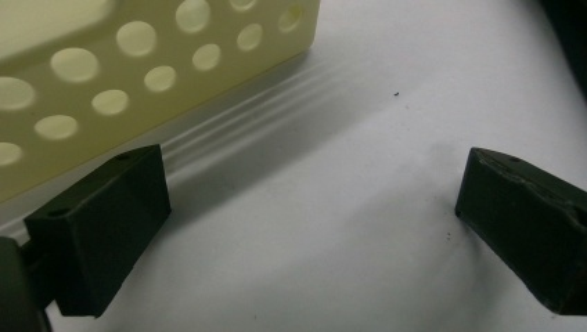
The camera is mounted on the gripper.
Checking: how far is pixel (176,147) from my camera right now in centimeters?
10.4
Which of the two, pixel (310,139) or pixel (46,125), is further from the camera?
pixel (310,139)
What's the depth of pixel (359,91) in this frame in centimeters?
11.5
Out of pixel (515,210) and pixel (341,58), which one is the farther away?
pixel (341,58)
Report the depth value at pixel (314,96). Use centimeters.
11.4
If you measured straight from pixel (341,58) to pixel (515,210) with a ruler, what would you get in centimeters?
8.2
